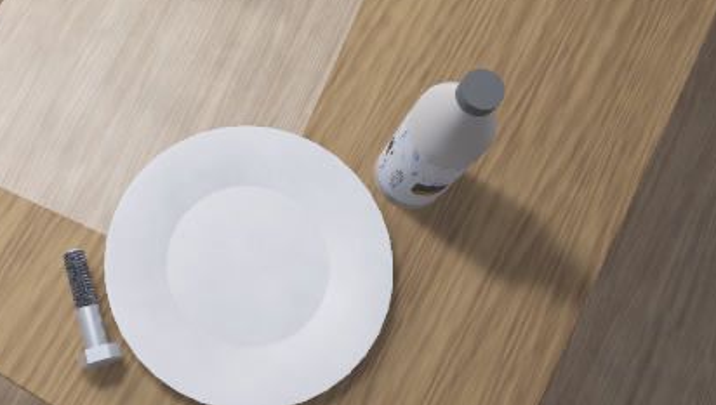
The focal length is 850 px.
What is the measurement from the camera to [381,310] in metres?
0.73

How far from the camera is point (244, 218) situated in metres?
0.74

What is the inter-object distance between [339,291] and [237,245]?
0.10 meters

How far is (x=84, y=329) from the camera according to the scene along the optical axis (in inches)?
26.36

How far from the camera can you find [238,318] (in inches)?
28.18

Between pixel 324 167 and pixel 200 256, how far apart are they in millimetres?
134

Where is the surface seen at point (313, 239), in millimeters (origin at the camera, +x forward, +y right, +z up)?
(747, -39, -32)

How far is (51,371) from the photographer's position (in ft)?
2.22

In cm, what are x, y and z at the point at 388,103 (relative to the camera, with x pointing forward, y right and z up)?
(80.1, 2.7, 9.1)

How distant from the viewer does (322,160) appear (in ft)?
2.48

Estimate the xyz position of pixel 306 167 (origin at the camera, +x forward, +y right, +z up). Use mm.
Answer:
(755, -45, 30)

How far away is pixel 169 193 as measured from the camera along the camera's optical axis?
0.73m

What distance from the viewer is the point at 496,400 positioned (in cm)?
74.6

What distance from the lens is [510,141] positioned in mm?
813
